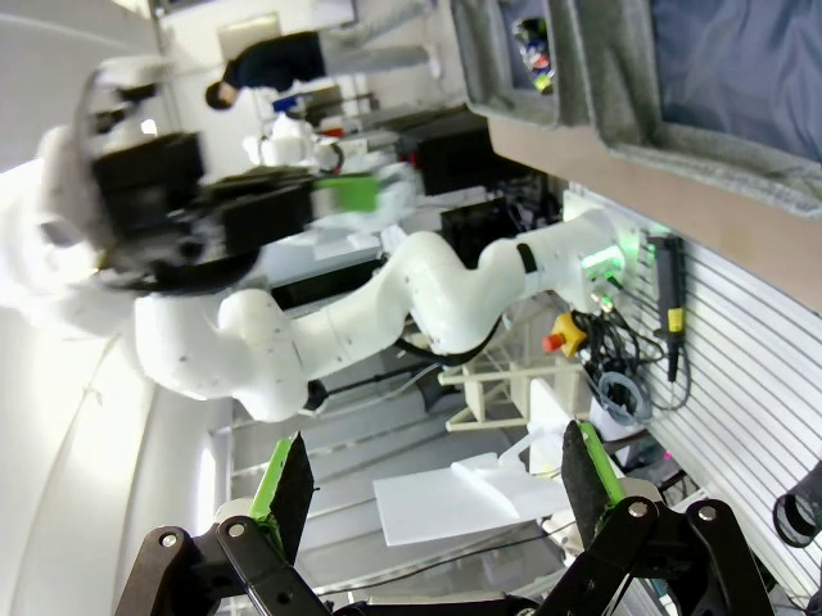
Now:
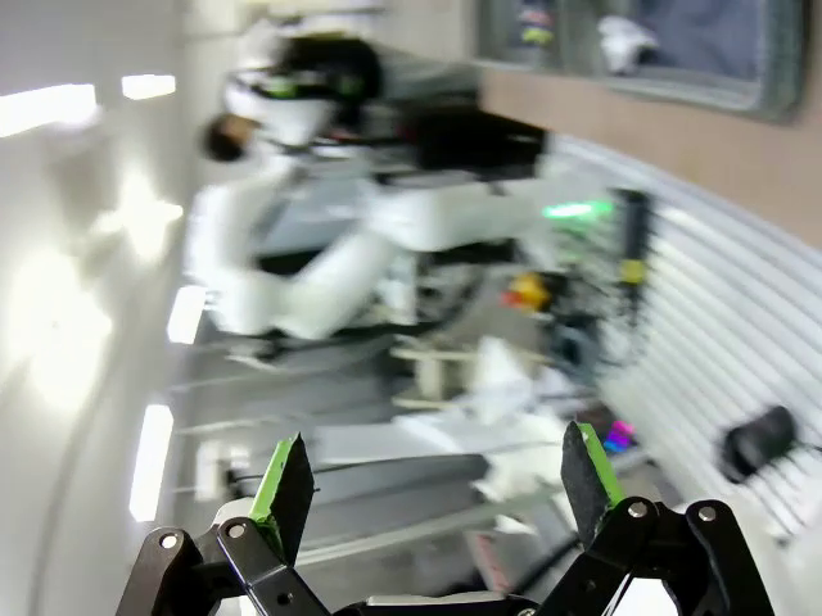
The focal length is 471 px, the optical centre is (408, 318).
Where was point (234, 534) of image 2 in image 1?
on the gripper
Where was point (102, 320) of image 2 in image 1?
[133, 382]
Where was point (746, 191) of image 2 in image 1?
[806, 276]
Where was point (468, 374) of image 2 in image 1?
[508, 389]
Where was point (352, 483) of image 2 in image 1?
hidden
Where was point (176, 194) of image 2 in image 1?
hidden
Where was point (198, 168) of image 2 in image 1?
hidden
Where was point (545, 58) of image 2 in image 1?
[567, 115]
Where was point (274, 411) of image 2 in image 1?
[318, 444]
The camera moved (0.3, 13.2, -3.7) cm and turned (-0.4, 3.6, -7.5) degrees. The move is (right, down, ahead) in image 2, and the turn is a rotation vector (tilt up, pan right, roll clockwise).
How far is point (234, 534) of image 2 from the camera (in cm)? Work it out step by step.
Same point in image 1: it moves with the camera, so can't triangulate
Estimated depth ≈ 9.5 cm
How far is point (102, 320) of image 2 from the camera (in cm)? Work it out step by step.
Same point in image 1: (133, 382)
Lens distortion: too large to triangulate
Estimated depth ≈ 241.9 cm
